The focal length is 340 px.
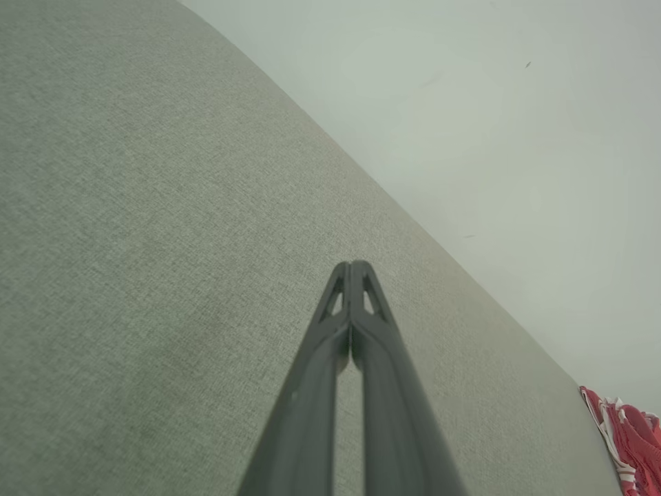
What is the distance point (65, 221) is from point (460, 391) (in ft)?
1.02

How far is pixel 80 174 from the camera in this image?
7.38 inches

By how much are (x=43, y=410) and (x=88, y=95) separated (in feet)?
0.64

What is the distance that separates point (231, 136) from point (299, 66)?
0.37 metres

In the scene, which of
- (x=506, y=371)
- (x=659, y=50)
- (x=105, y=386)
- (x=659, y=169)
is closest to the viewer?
(x=105, y=386)

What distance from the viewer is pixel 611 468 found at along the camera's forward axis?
0.44 m

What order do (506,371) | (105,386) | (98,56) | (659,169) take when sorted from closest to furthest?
(105,386)
(98,56)
(506,371)
(659,169)

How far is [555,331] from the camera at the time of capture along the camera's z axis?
2.445 ft

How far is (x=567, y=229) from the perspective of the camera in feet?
2.06

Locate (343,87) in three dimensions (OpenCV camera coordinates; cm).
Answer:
(2.5, -28.2, 59.9)

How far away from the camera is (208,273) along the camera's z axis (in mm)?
202

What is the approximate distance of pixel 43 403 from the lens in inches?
5.12

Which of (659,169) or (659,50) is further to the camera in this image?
(659,169)

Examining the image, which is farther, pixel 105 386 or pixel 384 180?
pixel 384 180

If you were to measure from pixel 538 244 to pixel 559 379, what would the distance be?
0.27m

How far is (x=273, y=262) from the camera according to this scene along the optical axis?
238 mm

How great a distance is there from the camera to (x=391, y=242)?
1.238 ft

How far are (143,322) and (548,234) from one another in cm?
71.1

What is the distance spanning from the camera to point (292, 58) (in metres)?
0.59

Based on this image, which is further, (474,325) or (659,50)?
(659,50)

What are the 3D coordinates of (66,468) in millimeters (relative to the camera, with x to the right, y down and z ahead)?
(-103, 86, 126)

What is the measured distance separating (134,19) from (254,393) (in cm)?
36.3

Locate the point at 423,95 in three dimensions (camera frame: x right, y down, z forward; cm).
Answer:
(16.0, -26.1, 57.5)
